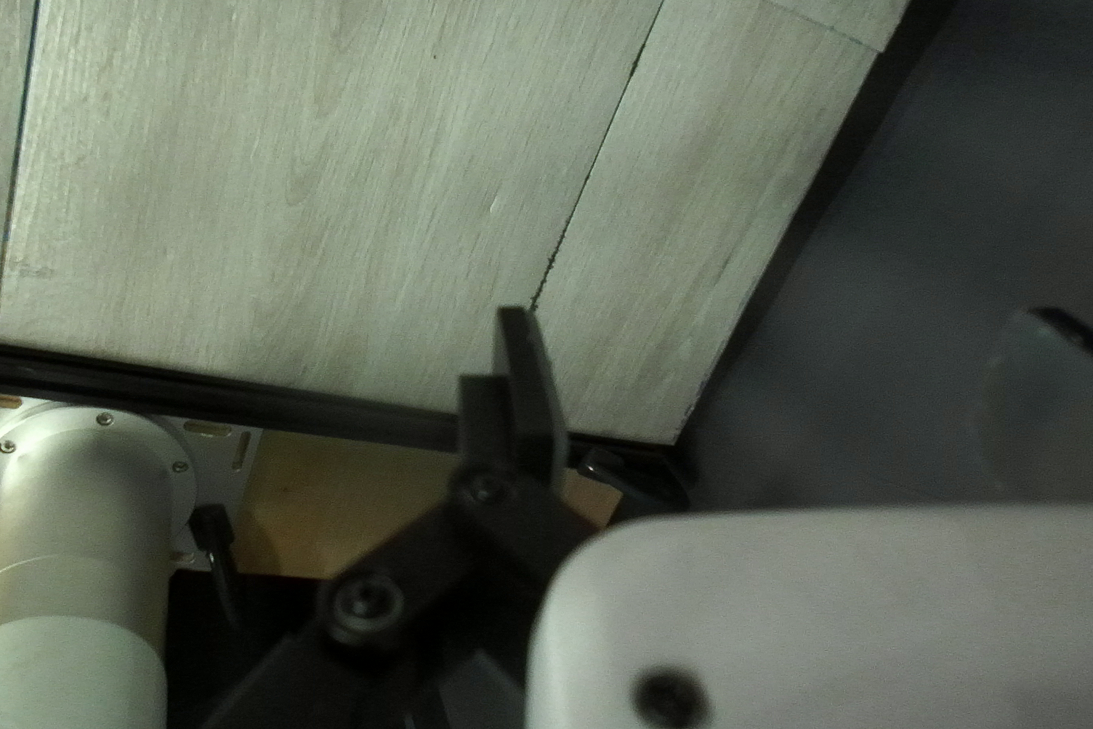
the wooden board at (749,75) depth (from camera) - 46 cm
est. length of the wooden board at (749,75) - 29 cm
